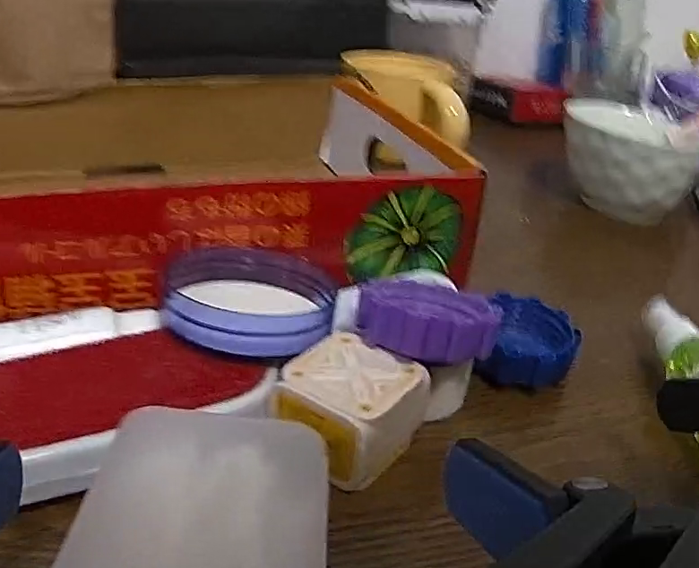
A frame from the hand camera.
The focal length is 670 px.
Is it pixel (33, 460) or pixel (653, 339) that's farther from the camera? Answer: pixel (653, 339)
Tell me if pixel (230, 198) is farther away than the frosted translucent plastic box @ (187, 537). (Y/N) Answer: Y
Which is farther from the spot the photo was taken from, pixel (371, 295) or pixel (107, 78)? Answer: pixel (107, 78)
